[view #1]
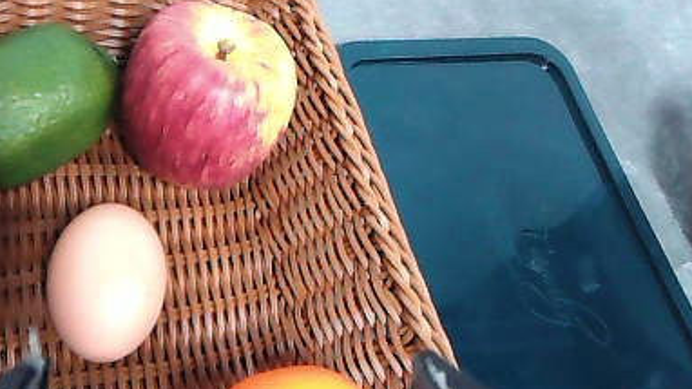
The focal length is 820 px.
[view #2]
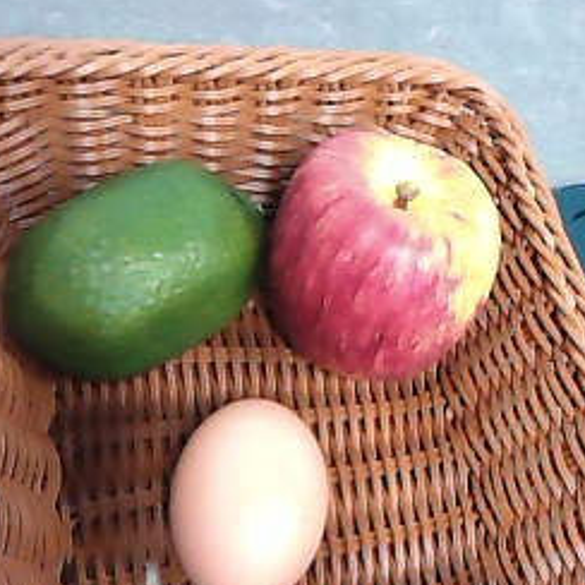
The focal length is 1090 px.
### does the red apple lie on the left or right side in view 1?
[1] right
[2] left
2

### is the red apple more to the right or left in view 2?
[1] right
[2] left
1

